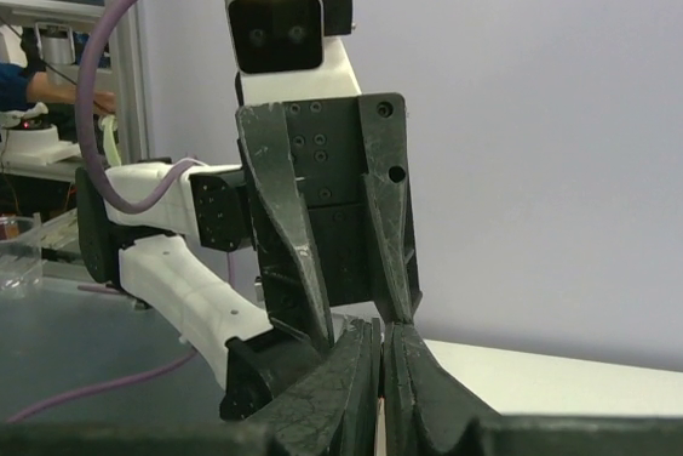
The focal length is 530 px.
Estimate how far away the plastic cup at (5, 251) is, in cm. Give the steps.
True span ~ 11.6 cm
Edge pixels: (3, 217), (10, 298)
Span in the image = sqrt((10 - 3)**2 + (298 - 217)**2) = 81 px
Depth = focal length * true span / span in the image = 530 * 11.6 / 81 = 75.9 cm
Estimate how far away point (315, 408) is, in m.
0.088
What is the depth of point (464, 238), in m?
0.696
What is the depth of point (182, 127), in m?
0.680
